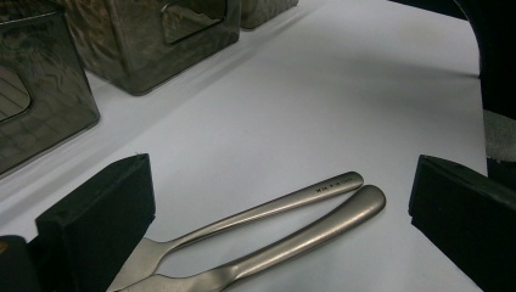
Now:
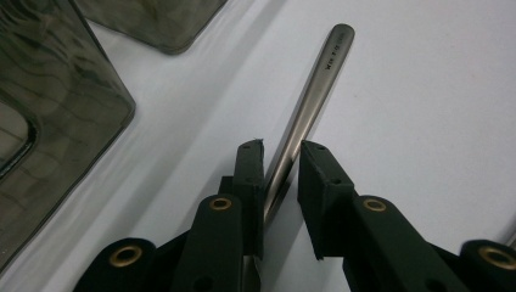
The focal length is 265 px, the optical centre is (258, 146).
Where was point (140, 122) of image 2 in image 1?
[99, 127]
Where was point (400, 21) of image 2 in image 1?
[293, 97]
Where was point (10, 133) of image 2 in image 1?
[18, 101]
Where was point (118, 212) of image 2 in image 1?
[63, 172]
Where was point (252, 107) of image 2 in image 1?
[175, 129]
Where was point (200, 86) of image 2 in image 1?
[146, 114]
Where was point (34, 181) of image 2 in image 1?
[18, 136]
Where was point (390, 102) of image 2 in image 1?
[267, 138]
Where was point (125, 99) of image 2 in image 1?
[94, 112]
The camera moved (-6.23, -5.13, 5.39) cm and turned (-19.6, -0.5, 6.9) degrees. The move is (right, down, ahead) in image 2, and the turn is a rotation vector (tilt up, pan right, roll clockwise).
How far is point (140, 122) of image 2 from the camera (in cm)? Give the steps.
Match in image 1: (99, 127)
Lens distortion: small
Without the rotation = (99, 127) rotated by (19.6, 0.5, -6.9) degrees = (83, 52)
Shift in y = 52 - 122 = -70 px
Pixels from centre = 52 - 146 = -94 px
Depth = (focal length * move down - pixels from centre * move ahead) / shift = (265 * (-5.13) - (-94) * 5.39) / (-70) = (-1359.45 - (-506.66)) / (-70) = -852.79 / (-70) = 12.2 cm
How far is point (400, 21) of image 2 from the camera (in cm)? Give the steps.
Match in image 1: (293, 97)
Lens distortion: small
Without the rotation = (293, 97) rotated by (19.6, 0.5, -6.9) degrees = (287, -12)
Shift in x = 287 - 400 = -113 px
Pixels from centre = 287 - 258 = 29 px
Depth = (focal length * move right - pixels from centre * move ahead) / shift = (265 * (-6.23) - 29 * 5.39) / (-113) = (-1650.95 - 156.31) / (-113) = -1807.26 / (-113) = 16.0 cm
